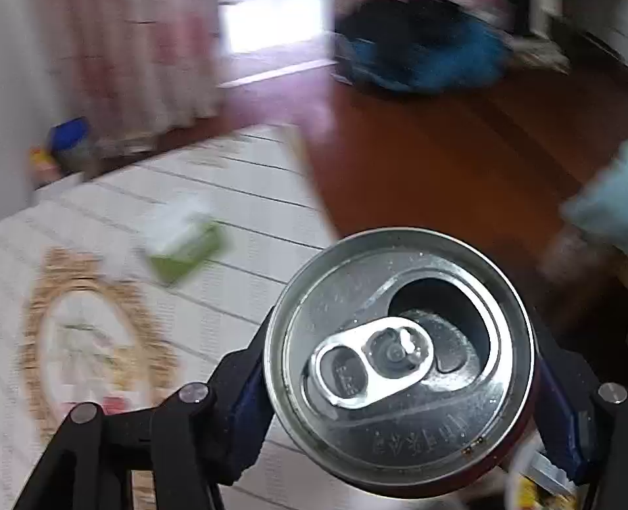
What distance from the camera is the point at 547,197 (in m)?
1.07

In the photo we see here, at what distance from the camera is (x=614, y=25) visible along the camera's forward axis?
1412 mm

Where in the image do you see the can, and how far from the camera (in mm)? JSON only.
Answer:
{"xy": [398, 359], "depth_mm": 78}

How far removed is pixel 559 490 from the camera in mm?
543

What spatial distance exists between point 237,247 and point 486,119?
1180mm

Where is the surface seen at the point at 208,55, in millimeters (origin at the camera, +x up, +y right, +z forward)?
(677, -401, 1262)

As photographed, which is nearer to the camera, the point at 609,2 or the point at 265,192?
the point at 265,192

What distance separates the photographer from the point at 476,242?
3.283 feet

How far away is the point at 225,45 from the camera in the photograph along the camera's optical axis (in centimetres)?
178.4

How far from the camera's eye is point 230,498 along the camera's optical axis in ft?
1.05

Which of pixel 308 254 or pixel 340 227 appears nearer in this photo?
pixel 308 254

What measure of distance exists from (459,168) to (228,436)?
1.23 meters

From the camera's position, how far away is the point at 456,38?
48.04 inches

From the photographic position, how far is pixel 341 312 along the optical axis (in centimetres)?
8.8

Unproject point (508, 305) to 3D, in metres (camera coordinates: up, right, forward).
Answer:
(-0.012, 0.042, 0.080)

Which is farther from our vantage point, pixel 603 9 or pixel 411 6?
pixel 603 9

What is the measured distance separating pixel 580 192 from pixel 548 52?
36.25 inches

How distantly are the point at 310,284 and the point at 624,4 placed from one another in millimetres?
2329
